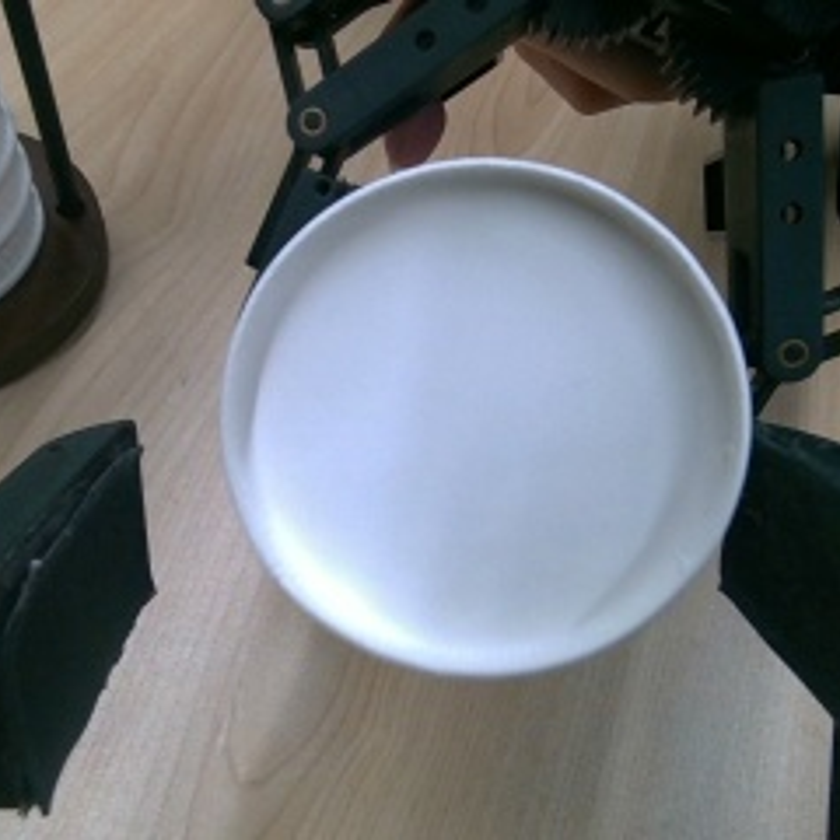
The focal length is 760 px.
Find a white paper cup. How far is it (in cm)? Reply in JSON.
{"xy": [484, 411], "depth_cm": 8.1}
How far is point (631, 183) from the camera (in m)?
0.276
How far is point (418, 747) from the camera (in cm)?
17.0
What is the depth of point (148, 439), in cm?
20.5
